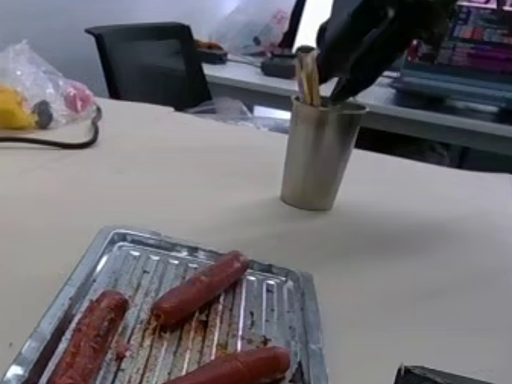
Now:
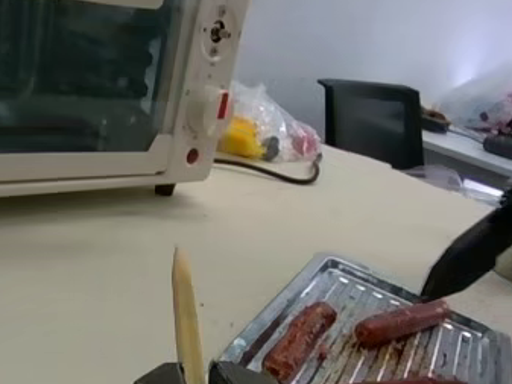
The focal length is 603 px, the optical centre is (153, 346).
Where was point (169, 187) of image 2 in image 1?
out of view
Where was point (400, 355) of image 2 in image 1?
[205, 328]
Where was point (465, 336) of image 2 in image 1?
[269, 284]
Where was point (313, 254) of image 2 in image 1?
[97, 231]
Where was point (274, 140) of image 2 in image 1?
[43, 104]
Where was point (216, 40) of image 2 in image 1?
out of view
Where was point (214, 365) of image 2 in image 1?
on the gripper
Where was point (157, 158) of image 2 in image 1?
out of view
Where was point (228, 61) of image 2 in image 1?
out of view
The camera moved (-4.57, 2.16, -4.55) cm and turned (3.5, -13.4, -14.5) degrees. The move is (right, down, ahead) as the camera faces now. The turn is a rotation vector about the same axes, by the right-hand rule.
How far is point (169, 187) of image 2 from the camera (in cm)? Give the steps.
In image 1: out of view, so can't triangulate
Depth ≈ 52.9 cm
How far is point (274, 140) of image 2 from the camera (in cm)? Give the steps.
In image 1: (43, 104)
Lens distortion: small
Corrected for the turn = (43, 104) rotated by (-3.5, 13.4, 14.5) degrees = (242, 145)
Parallax in x = 242 − 274 = -32 px
Pixels from centre = 242 − 153 = 89 px
Depth = (focal length × move right − pixels from centre × move ahead) ÷ parallax = (603 × (-4.57) − 89 × (-4.55)) ÷ (-32) = (-2755.71 − (-404.95)) ÷ (-32) = -2350.76 ÷ (-32) = 73.5 cm
